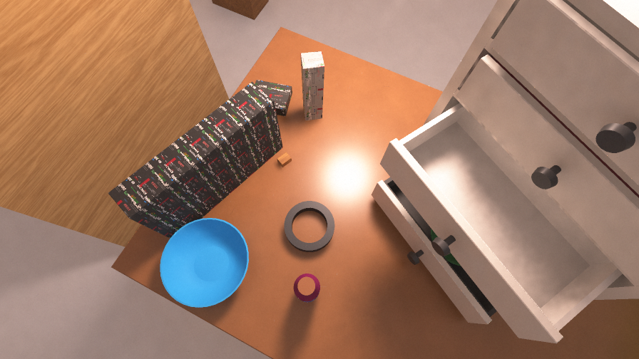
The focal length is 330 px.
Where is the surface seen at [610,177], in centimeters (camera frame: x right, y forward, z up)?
(30.9, 35.5, 0.2)

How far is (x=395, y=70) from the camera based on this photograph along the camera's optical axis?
1.71 metres

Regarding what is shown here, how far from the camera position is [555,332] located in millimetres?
391

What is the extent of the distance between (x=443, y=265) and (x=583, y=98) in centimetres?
36.9

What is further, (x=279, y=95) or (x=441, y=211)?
(x=279, y=95)

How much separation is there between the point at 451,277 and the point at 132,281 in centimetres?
123.4

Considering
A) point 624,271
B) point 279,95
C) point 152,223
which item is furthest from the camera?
point 279,95

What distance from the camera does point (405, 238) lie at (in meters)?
0.70

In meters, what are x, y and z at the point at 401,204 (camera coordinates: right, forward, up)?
(0.159, 0.652, -0.049)

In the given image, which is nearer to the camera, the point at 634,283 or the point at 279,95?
the point at 634,283

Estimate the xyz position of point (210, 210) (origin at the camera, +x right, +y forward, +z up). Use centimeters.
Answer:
(-24.1, 74.1, -6.9)

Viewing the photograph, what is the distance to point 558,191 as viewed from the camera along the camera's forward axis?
0.42 meters

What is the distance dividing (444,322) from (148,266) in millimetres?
615

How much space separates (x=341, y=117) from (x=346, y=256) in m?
0.34

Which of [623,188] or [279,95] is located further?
[279,95]

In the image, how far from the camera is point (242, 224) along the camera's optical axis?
0.73 meters

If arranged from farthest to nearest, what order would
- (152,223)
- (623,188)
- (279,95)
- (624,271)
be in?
(279,95), (152,223), (624,271), (623,188)

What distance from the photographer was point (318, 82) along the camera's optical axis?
0.70 m

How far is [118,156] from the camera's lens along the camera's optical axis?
1.05m

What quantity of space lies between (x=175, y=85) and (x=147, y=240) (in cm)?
64.6

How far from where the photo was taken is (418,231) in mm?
633

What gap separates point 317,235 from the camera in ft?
2.38

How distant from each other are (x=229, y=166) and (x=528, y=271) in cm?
54.0
